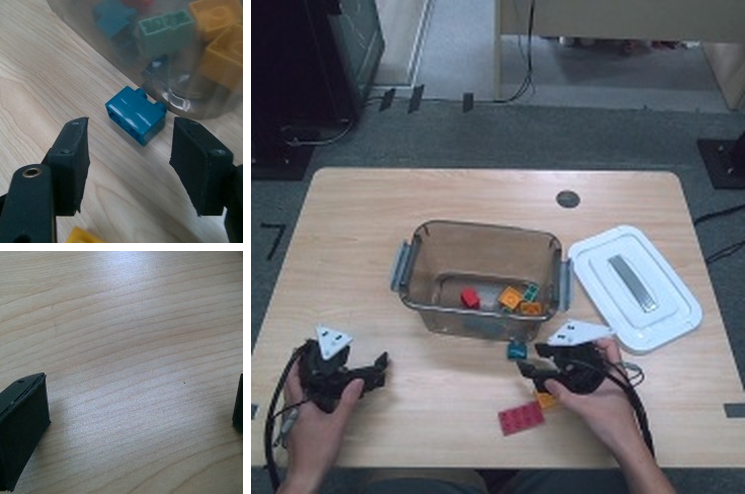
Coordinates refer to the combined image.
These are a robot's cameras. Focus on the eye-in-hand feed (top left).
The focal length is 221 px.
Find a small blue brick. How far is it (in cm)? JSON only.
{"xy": [135, 112], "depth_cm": 12.6}
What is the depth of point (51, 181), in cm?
6.4
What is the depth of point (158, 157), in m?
0.13
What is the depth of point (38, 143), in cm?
14.5
